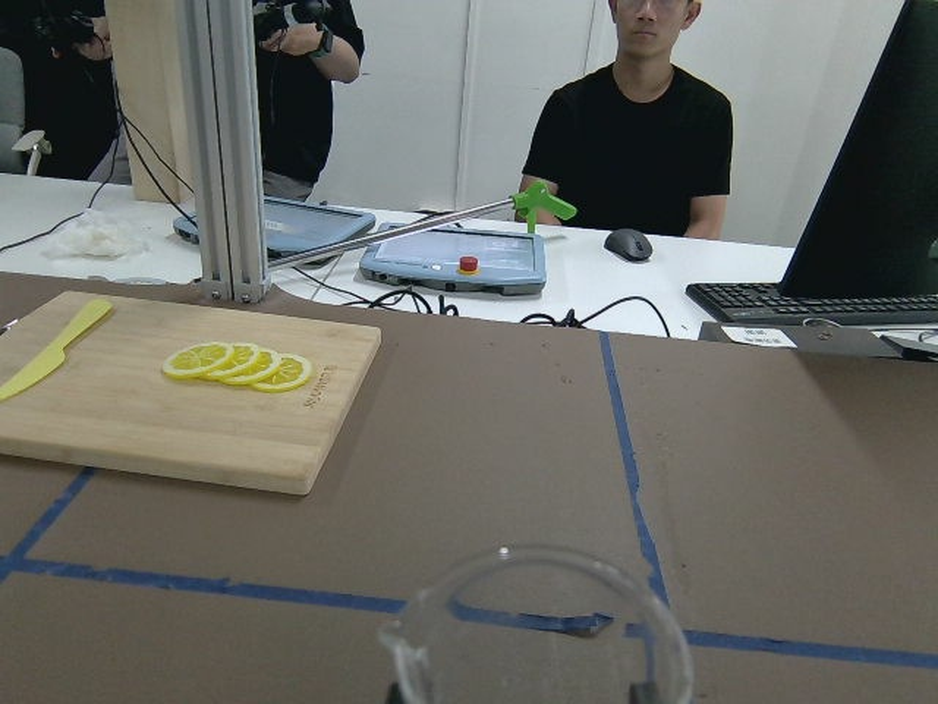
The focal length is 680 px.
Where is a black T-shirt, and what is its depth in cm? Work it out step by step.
Pixel: (630, 162)
Opposite edges: (532, 143), (730, 154)
Span in pixels = √((730 - 532)² + (154 - 143)²) = 198 px
True span ≈ 46.6 cm
Distance = focal length × true span / span in pixels = 680 × 46.6 / 198 = 160.0 cm
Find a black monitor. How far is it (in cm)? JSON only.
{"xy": [868, 245], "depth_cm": 76.7}
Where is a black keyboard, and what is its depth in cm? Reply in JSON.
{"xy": [756, 304], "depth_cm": 106.4}
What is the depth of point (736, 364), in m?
0.707
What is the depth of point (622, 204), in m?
1.633
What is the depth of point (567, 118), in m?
1.622
